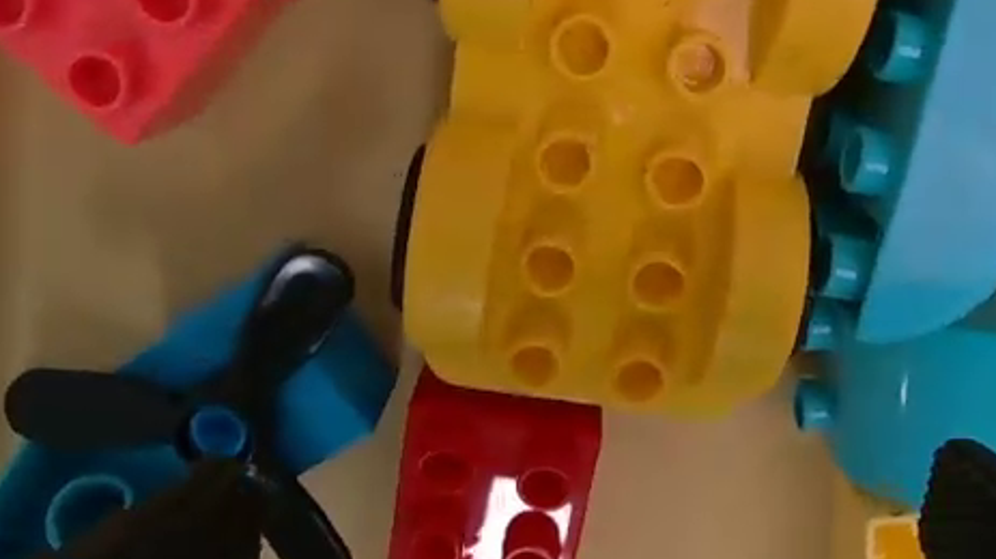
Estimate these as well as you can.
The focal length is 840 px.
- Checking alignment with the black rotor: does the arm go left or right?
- left
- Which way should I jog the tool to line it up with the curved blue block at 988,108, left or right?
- right
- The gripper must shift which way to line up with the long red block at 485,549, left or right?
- left
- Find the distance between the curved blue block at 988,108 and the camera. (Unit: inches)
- about 4 inches
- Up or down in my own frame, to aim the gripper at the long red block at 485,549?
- down
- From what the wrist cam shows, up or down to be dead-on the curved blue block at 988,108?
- up
